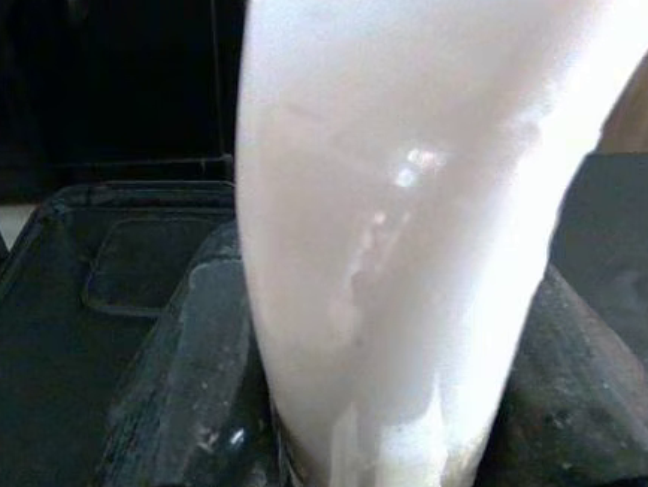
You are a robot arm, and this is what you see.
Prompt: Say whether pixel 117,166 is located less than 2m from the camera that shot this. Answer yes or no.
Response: Yes

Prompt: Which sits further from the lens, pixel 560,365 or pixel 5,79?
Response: pixel 5,79

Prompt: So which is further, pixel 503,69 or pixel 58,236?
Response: pixel 58,236

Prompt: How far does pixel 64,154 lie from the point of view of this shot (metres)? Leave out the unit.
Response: 0.891

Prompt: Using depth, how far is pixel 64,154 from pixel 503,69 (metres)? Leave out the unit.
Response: 0.938

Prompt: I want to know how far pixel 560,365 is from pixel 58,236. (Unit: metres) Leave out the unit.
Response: 0.786

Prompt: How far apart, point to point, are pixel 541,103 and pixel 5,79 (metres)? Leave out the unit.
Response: 0.881

